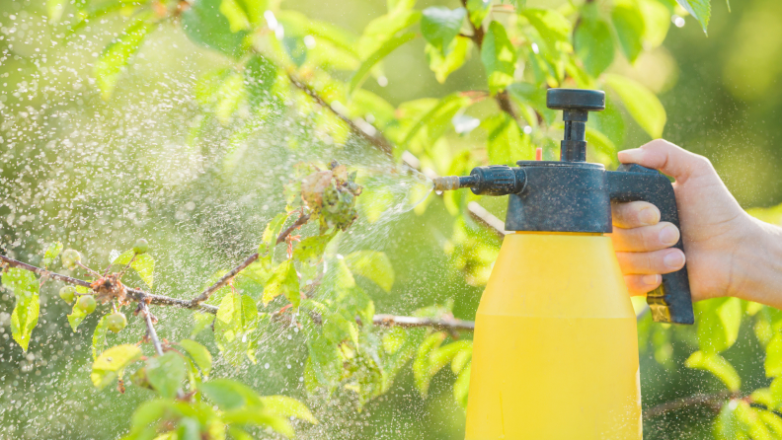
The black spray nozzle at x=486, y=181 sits 44.1 centimetres from the camera.
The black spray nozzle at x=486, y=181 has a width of 1.6 centimetres.
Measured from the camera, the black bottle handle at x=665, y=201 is 52.6 centimetres away.
